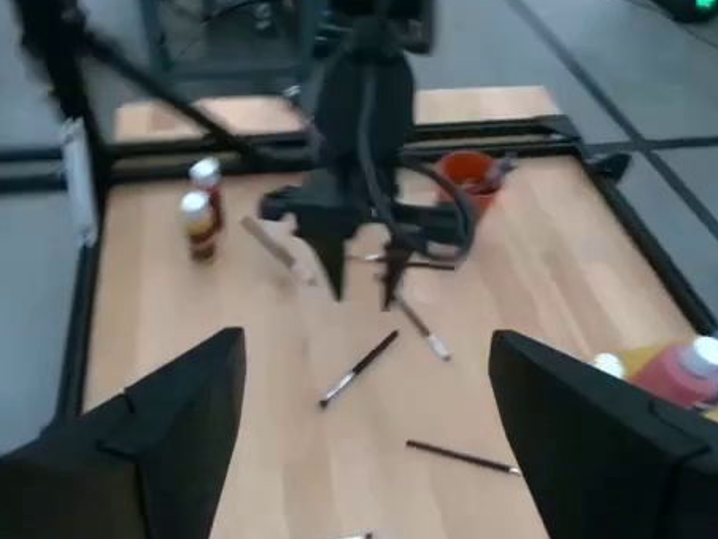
Pick the farther one: pixel column 321, row 302 or pixel column 121, row 422.
a. pixel column 321, row 302
b. pixel column 121, row 422
a
How far does the camera sit from pixel column 94, row 288?
a. 23.5 inches
b. 10.9 inches
a
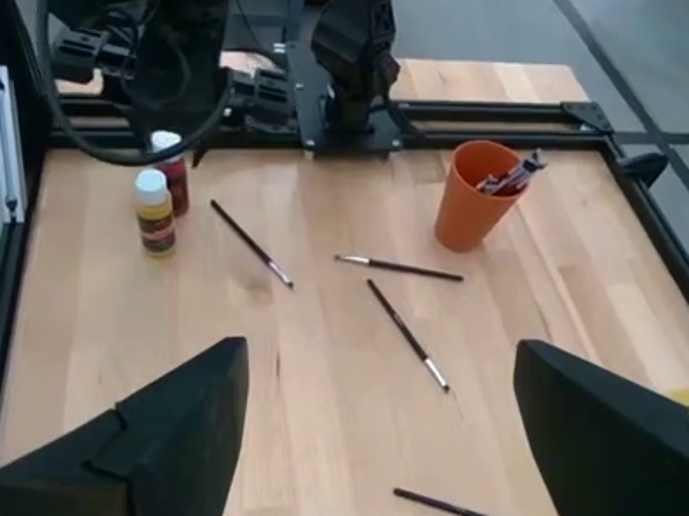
Pick the farther one: pixel column 477, row 68 or pixel column 675, row 341.
a. pixel column 675, row 341
b. pixel column 477, row 68
b
How far does the camera sit from pixel column 418, row 42?
a. 209.6 inches
b. 141.0 inches
c. 94.9 inches
d. 63.9 inches
c
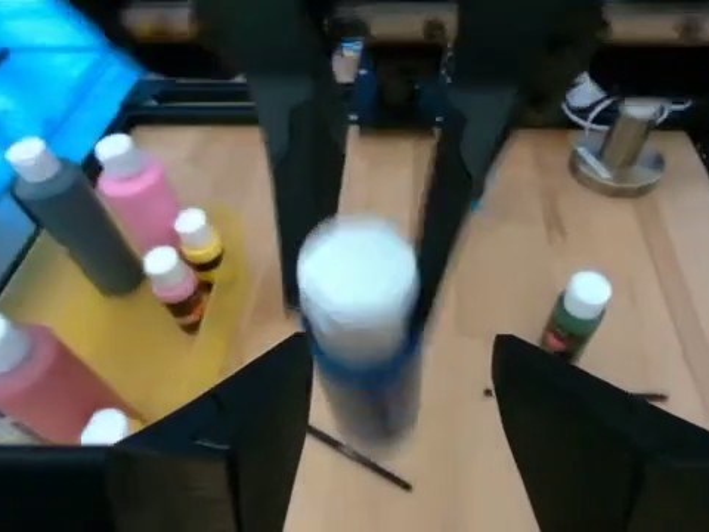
Pick the farther one: pixel column 578, row 232 or pixel column 68, row 76.
a. pixel column 68, row 76
b. pixel column 578, row 232
a
How far does the camera sit from pixel column 458, row 498?
a. 13.3 inches
b. 27.1 inches
a
